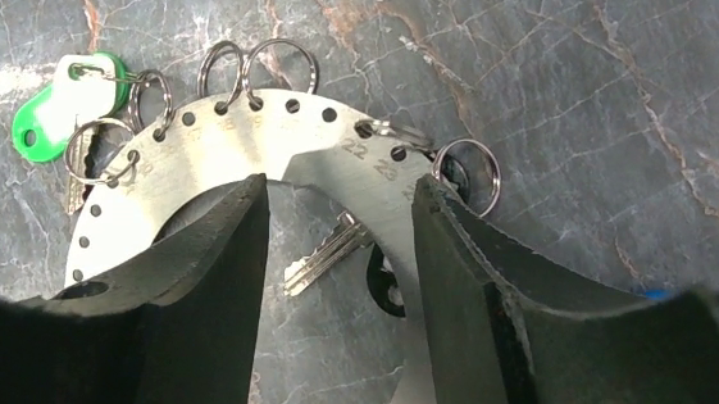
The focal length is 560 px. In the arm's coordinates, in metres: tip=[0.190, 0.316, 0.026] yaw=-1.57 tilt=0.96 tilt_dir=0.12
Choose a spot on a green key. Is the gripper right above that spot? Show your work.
Green key: pixel (59, 121)
Spot straight below the gripper: (350, 182)
Gap right in the image: about -0.101 m
Gap up in the image: about 0.020 m
Image right, in the arm's axes = (cos(yaw), sin(yaw)) = (cos(-1.57), sin(-1.57)) = (0.001, -1.000)
Image up, in the arm's axes = (-sin(yaw), cos(yaw)) = (1.000, 0.001)
Move = gap right * image right + gap up * image up = -0.101 * (0.001, -1.000) + 0.020 * (1.000, 0.001) = (0.020, 0.101) m
Target = tip + move = (0.190, 0.316) + (0.020, 0.101) = (0.210, 0.417) m
Length of the move = sqrt(0.020^2 + 0.101^2) = 0.103 m
Lined up (within 0.02 m)? 0.103 >= 0.02, so no
